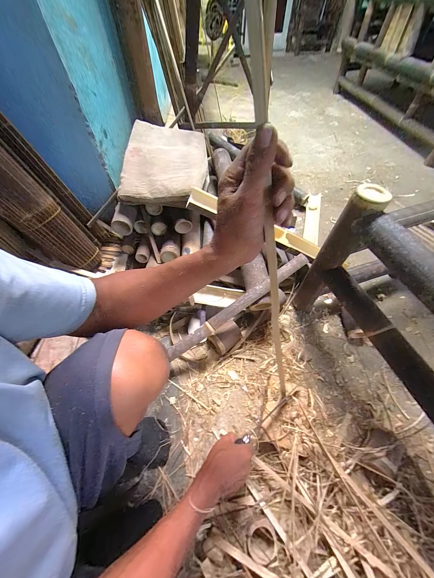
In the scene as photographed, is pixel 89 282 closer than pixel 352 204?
Yes

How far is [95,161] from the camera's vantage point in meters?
0.714

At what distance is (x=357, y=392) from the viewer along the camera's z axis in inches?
24.49

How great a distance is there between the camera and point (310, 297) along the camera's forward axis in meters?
0.720

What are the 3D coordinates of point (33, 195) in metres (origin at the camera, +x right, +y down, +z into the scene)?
(-0.502, -0.257, 0.572)

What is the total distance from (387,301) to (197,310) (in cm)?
72.0

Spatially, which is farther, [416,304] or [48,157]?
[416,304]

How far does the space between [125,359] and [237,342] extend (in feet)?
1.599

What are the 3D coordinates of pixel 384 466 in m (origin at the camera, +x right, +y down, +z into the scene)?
(0.389, 0.412, 0.484)

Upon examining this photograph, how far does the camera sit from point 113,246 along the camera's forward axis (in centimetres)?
83.8

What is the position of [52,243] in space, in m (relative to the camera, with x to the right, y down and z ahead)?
(-0.516, -0.144, 0.654)

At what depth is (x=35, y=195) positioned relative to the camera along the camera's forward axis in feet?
1.883

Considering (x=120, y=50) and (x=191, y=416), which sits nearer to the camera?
(x=191, y=416)

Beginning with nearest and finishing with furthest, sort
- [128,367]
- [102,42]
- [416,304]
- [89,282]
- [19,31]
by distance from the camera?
[128,367] < [89,282] < [19,31] < [102,42] < [416,304]

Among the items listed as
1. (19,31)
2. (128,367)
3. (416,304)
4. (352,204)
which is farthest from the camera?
(416,304)

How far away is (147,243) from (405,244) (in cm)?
77.9

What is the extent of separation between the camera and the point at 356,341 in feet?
2.339

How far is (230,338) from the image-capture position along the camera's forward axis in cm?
67.7

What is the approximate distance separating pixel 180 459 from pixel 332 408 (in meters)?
0.438

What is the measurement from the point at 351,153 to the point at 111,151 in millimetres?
1522

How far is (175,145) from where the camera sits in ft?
2.600

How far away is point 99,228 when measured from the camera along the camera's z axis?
2.700 feet

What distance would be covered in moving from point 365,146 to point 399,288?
1214mm
